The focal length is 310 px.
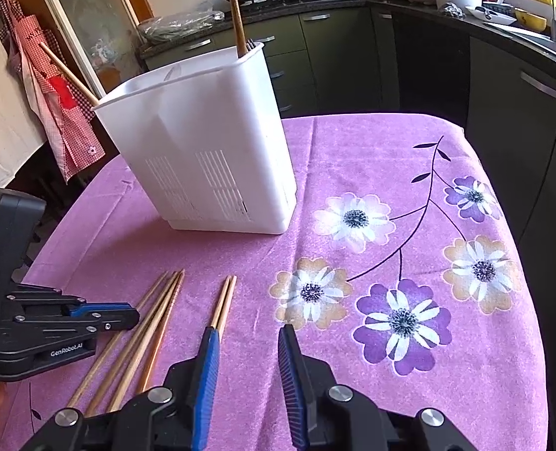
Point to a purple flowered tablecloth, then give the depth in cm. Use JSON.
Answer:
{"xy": [397, 244], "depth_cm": 24.4}

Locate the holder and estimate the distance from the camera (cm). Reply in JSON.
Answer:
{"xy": [208, 159], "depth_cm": 22.7}

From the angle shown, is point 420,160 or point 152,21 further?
point 152,21

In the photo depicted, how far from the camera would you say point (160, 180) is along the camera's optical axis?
10.25 inches

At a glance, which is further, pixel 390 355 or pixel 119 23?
pixel 119 23

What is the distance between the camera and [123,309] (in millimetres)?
224

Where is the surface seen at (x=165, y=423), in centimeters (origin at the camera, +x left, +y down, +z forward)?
(2.9, 5.2, 6.5)

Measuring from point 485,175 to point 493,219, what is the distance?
0.247ft

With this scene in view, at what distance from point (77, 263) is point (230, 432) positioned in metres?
0.287

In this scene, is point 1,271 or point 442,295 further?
point 442,295

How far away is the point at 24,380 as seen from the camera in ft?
0.685

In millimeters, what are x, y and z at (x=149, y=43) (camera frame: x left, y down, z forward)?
(697, -1084, 1439)

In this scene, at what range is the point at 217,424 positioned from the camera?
0.549 ft

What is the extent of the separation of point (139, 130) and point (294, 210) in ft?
0.525

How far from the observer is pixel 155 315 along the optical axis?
0.237m

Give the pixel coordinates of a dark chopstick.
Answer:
[235,10]

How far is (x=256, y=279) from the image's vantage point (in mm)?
249

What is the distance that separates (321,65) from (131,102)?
1.644 m

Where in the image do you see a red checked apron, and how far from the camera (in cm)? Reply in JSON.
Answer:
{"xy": [48, 84], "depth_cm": 86.6}

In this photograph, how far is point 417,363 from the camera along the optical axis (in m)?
0.171

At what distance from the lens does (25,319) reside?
5.24 inches
